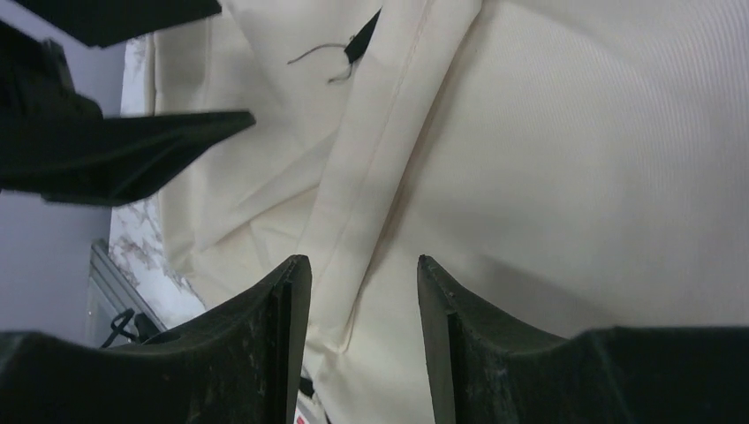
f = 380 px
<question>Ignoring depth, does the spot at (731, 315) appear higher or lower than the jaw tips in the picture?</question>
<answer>lower</answer>
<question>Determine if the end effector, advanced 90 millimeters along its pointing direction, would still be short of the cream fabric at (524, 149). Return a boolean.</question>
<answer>false</answer>
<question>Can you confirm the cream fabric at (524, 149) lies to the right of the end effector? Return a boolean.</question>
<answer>true</answer>
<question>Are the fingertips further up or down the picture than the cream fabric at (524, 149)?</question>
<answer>down</answer>
